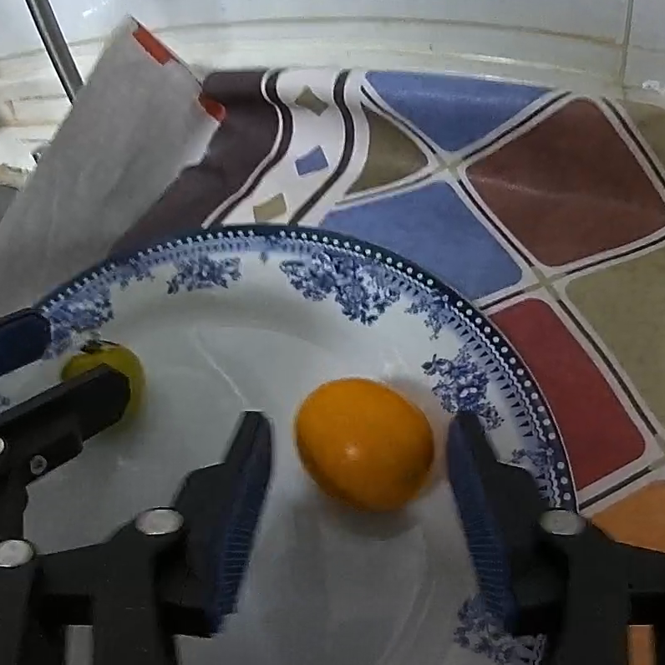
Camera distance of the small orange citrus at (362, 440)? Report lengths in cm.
Roughly 11.2 centimeters.
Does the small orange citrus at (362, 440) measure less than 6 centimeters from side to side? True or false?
true
